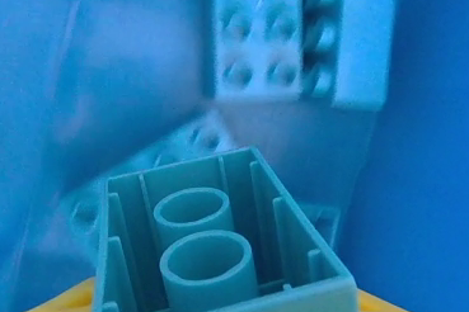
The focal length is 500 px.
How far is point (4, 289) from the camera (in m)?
0.17
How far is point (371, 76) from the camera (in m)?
0.17
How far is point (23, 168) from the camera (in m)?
0.16
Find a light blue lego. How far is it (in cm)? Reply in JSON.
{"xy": [221, 287], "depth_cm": 6.7}
